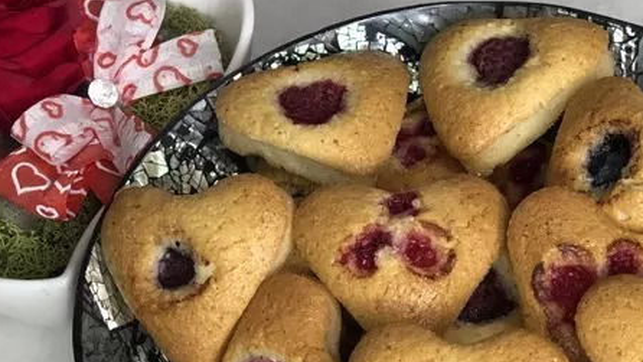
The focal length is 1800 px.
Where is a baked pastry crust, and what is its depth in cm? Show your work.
Pixel: (221, 251)
Edge pixels: (149, 332), (254, 175)
Apparent size = √((254 - 149)² + (332 - 175)²) = 189 px
Real size ≈ 6.2 cm
Depth = focal length × real size / apparent size = 1800 × 6.2 / 189 = 59.0 cm
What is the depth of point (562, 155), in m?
0.59
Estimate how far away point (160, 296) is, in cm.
59.2
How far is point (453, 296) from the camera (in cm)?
57.4
